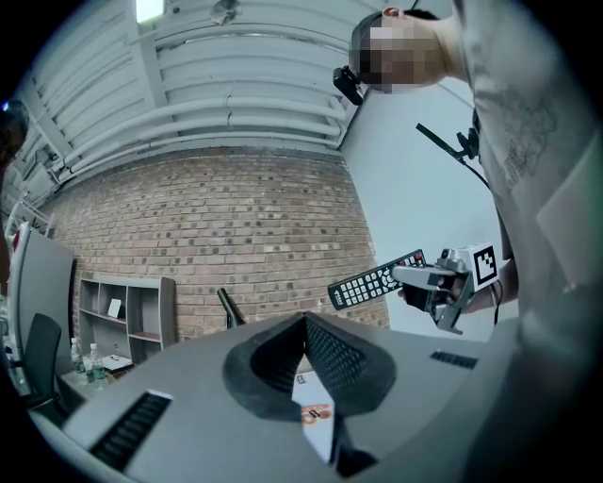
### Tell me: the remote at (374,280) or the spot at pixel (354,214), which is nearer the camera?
the remote at (374,280)

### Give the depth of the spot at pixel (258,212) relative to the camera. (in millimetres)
Around 926 millimeters.

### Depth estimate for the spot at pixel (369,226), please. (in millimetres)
Around 1109 millimeters.

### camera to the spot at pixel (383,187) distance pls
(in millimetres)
It's about 954 millimeters away.

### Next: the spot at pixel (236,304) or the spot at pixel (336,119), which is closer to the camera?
Should be the spot at pixel (236,304).

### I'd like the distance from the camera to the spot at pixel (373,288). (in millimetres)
That's 233 millimeters.

